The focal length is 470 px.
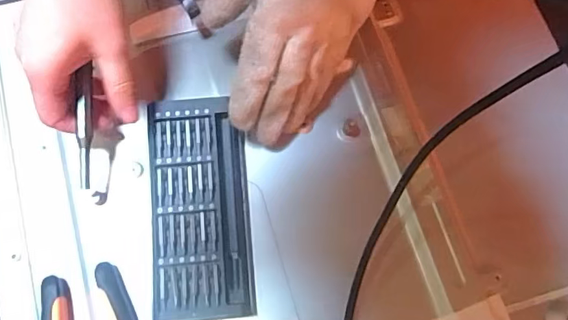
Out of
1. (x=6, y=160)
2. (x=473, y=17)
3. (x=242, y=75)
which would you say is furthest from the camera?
(x=473, y=17)

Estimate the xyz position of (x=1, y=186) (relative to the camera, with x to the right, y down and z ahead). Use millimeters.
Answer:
(-198, 19, 335)

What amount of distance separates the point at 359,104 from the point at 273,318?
17.0cm

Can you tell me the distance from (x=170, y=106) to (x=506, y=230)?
25.8cm

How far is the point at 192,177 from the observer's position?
0.33 m

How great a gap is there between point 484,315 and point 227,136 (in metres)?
0.22

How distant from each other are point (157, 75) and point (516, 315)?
1.028 ft

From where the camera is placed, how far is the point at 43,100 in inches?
11.75

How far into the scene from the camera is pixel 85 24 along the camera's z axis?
0.28m

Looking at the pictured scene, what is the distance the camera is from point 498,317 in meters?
0.31

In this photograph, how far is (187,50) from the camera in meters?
0.38

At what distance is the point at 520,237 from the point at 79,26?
0.32 metres

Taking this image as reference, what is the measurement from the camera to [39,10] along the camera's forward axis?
27.8 cm

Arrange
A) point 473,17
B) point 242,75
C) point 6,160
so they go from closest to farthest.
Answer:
point 242,75 → point 6,160 → point 473,17

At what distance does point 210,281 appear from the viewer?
311 mm

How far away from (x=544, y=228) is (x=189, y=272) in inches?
9.98

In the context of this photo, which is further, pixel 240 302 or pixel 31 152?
pixel 31 152

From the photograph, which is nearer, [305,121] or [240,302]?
[240,302]

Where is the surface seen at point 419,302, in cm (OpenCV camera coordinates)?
(9.3, 9.8, 31.8)

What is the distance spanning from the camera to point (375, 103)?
1.188 ft

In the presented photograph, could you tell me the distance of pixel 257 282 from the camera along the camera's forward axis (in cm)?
32.3

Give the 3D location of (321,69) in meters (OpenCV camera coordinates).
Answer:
(0.026, -0.063, 0.331)

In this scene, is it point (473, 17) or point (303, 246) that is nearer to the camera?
point (303, 246)
